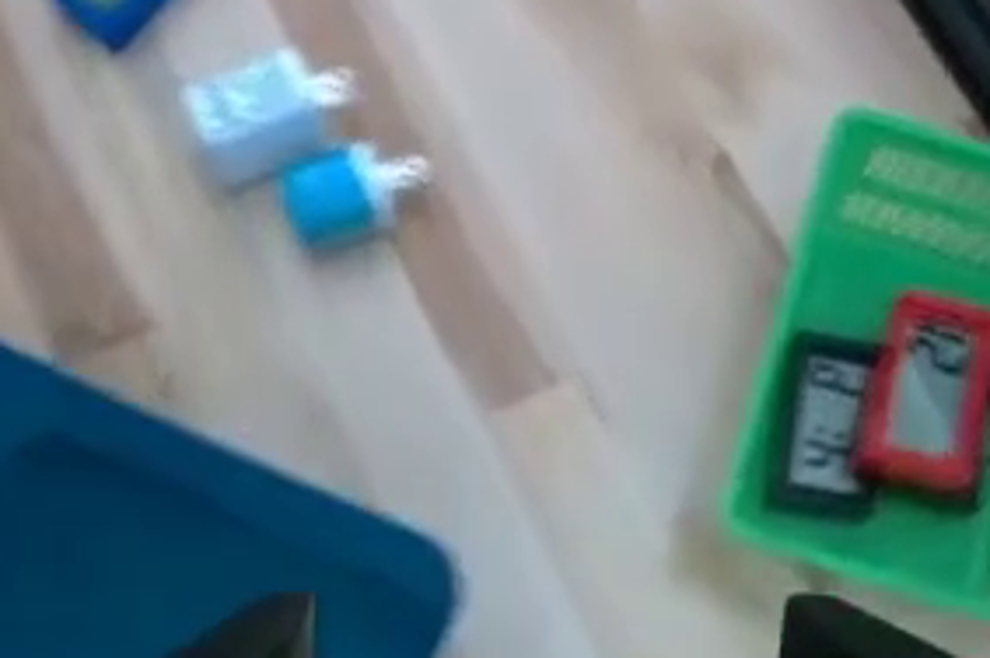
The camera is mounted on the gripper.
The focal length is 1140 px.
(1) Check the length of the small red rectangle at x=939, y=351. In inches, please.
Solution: 2.6
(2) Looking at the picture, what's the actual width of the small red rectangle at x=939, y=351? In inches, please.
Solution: 1.5
